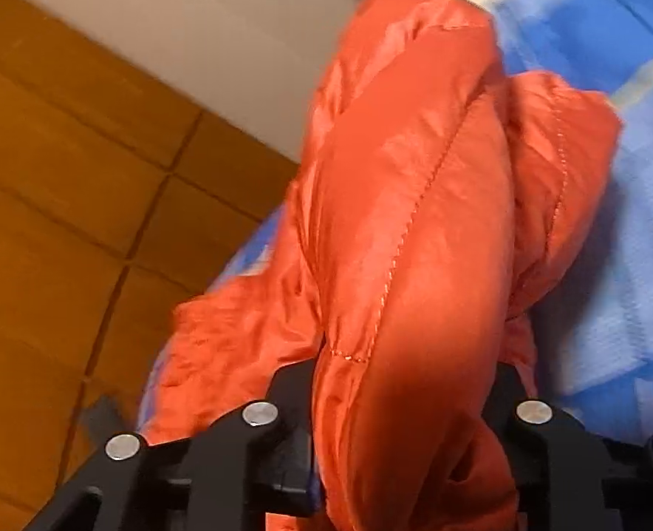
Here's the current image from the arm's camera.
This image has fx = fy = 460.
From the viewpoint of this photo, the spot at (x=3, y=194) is 1.11 meters away.
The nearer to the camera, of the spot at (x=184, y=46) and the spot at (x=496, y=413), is the spot at (x=496, y=413).
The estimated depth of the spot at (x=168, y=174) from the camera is 1.51 meters.
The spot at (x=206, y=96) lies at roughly 1.72 meters from the camera.
